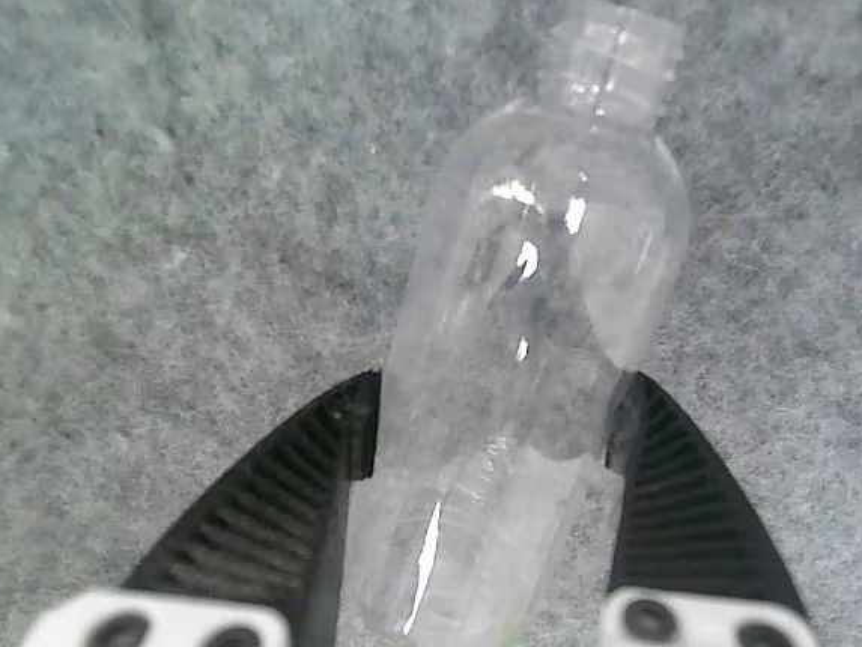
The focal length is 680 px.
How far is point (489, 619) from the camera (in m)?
0.15
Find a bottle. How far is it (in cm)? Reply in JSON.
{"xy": [555, 232], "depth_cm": 12.2}
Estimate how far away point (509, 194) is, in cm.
12.1
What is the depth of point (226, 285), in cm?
13.2
